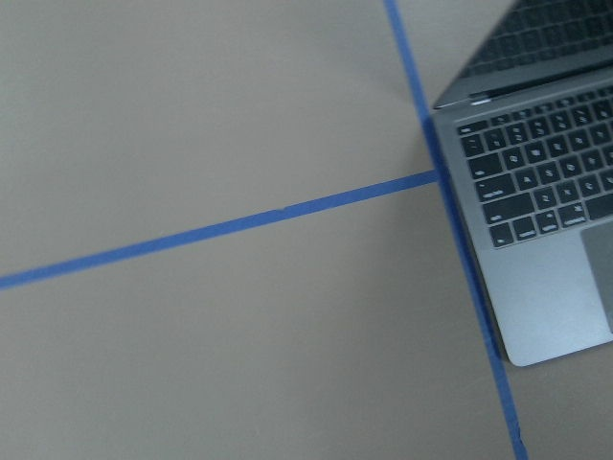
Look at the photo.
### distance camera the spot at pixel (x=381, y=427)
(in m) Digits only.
0.346

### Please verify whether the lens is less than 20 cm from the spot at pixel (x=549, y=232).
No

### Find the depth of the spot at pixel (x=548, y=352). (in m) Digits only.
0.349

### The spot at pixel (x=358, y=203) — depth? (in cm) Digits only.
36.0

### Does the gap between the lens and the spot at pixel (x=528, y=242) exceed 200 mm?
Yes

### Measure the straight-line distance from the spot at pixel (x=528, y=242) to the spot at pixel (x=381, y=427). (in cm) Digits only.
18.7

